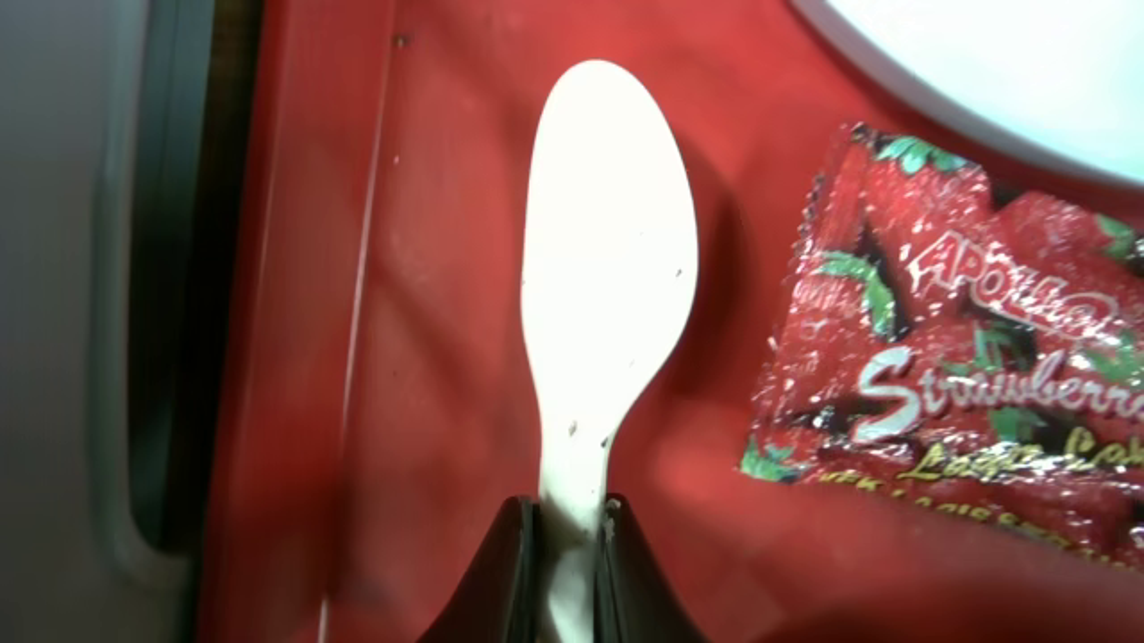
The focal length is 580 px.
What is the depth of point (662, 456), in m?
0.101
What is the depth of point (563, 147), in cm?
9.3
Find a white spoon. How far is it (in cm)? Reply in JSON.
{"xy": [610, 225], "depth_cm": 9.1}
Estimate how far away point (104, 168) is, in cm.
7.4
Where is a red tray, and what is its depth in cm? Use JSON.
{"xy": [379, 436], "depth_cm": 10.4}
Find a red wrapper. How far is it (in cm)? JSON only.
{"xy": [951, 393], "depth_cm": 8.6}
